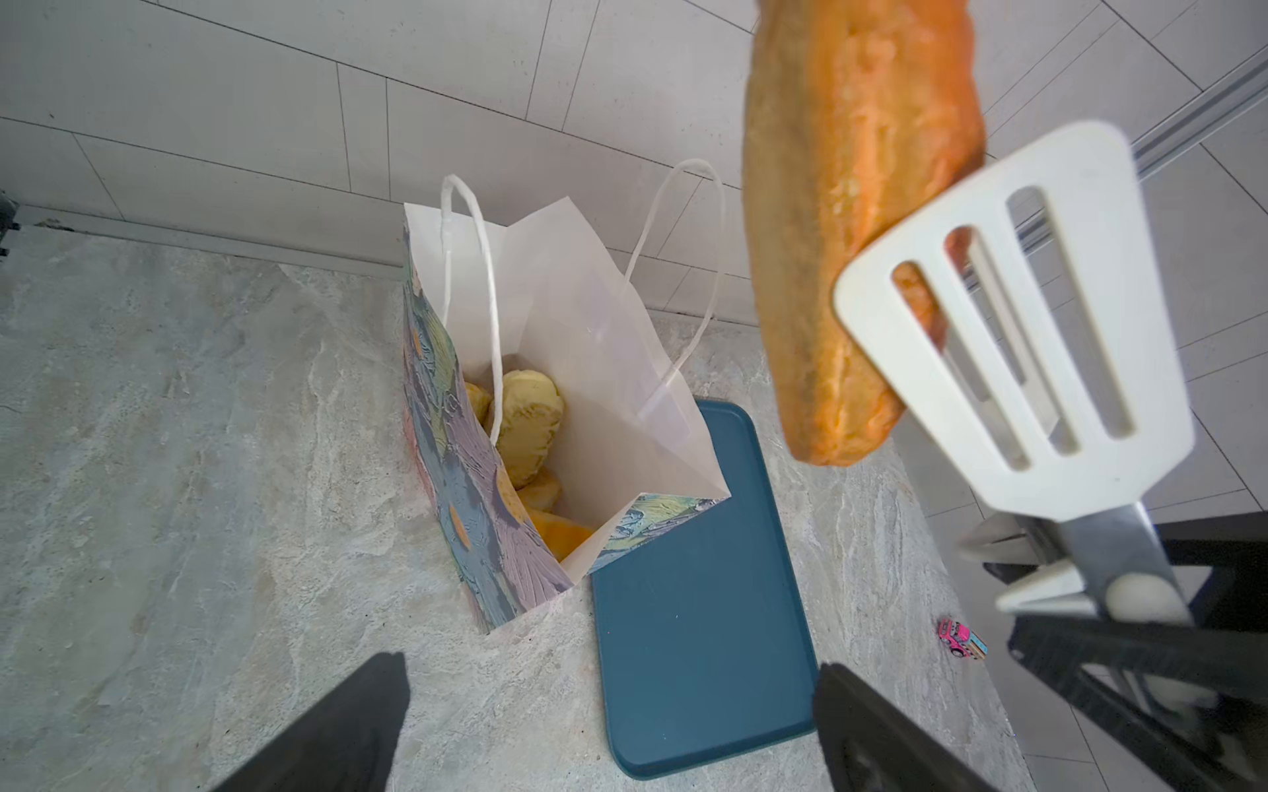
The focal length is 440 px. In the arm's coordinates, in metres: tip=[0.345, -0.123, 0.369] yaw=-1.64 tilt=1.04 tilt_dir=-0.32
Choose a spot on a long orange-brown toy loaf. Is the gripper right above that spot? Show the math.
Long orange-brown toy loaf: pixel (865, 133)
Going straight down, the gripper lands at: (442, 695)
Offset right in the image ≈ 0.031 m
Offset up in the image ≈ 0.096 m
Image right, in the arm's axes = (cos(yaw), sin(yaw)) = (cos(-1.64), sin(-1.64)) = (-0.069, -0.998)
Image up, in the arm's axes = (-sin(yaw), cos(yaw)) = (0.998, -0.069)
Move = offset right * image right + offset up * image up = 0.031 * (-0.069, -0.998) + 0.096 * (0.998, -0.069) = (0.094, -0.038) m
Goal = tip + move = (0.345, -0.123) + (0.094, -0.038) = (0.439, -0.161) m
Length of the move = sqrt(0.094^2 + (-0.038)^2) = 0.101 m
Lined up (within 0.02 m)? 0.101 >= 0.02, so no
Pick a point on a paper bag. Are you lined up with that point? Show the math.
Paper bag: pixel (522, 273)
Going straight down, the gripper lands at: (442, 695)
Offset right in the image ≈ -0.010 m, ignoring height (the point only appears right of the landing spot because of the viewpoint)
Offset up in the image ≈ 0.238 m
Image right, in the arm's axes = (cos(yaw), sin(yaw)) = (cos(-1.64), sin(-1.64)) = (-0.069, -0.998)
Image up, in the arm's axes = (-sin(yaw), cos(yaw)) = (0.998, -0.069)
Move = offset right * image right + offset up * image up = -0.010 * (-0.069, -0.998) + 0.238 * (0.998, -0.069) = (0.238, -0.006) m
Goal = tip + move = (0.345, -0.123) + (0.238, -0.006) = (0.583, -0.129) m
Length of the move = sqrt(0.238^2 + (-0.006)^2) = 0.238 m
Lined up (within 0.02 m)? 0.238 >= 0.02, so no
